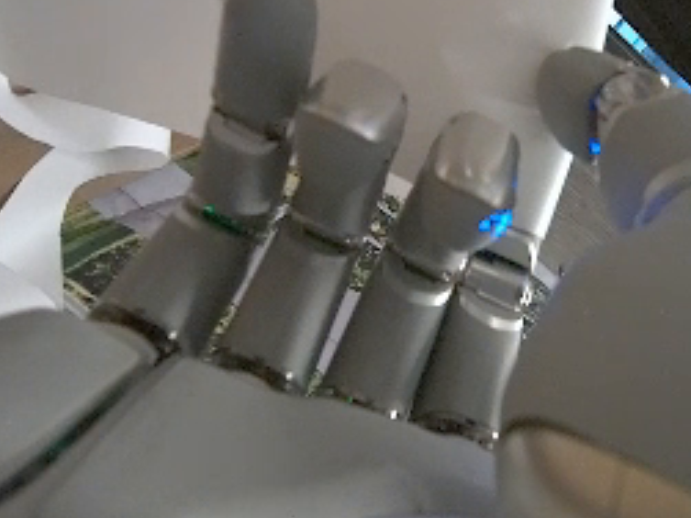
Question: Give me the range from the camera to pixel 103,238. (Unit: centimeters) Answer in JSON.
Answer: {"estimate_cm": 63.1}

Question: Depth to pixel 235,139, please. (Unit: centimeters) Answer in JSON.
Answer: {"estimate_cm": 11.3}

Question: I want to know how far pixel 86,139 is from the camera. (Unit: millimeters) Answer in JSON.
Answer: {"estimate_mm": 418}

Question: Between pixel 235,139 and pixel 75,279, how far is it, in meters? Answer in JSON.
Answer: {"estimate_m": 0.512}

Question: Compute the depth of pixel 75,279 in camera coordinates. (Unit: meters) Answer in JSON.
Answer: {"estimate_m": 0.578}

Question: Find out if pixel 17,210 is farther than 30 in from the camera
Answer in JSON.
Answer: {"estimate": false}

